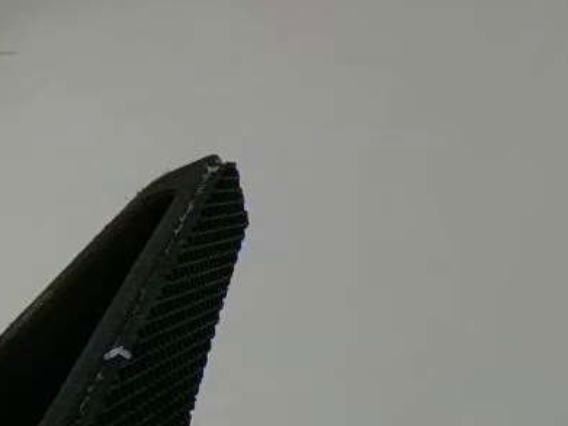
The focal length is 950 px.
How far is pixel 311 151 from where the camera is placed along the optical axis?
39.3 centimetres

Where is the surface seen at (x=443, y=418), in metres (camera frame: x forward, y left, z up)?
(0.271, -0.046, -0.059)

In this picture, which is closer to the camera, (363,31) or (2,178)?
(2,178)

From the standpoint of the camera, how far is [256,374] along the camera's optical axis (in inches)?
11.86

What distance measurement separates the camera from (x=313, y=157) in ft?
1.277

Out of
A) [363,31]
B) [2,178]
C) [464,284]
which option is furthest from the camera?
[363,31]

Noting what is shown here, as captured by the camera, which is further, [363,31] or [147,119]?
[363,31]

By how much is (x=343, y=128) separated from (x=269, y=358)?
130 mm

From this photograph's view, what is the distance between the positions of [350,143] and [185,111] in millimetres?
81

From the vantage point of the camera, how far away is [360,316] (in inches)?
12.27

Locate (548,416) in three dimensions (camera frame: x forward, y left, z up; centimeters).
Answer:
(26.3, -7.5, -5.9)

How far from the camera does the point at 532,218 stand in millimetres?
333

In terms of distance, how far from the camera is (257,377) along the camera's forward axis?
0.300m

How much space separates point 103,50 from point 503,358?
0.287 metres

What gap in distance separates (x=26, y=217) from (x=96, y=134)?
55mm

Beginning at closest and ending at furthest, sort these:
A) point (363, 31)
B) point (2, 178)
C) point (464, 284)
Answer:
1. point (464, 284)
2. point (2, 178)
3. point (363, 31)

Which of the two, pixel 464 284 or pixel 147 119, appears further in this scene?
pixel 147 119

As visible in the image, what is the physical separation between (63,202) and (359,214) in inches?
4.62

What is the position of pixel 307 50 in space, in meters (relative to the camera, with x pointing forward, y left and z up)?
(0.462, -0.013, 0.077)

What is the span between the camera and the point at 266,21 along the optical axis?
49.5 centimetres

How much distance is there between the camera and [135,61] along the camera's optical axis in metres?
0.481

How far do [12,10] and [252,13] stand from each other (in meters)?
0.132

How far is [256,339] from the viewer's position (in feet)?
1.027
